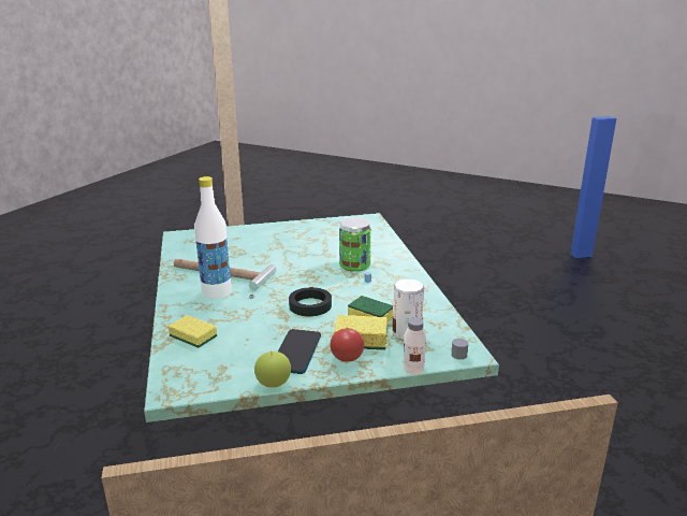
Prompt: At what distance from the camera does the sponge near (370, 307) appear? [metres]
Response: 1.45 metres

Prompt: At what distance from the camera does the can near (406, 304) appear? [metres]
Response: 1.34 metres

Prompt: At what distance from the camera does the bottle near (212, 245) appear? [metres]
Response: 1.50 metres

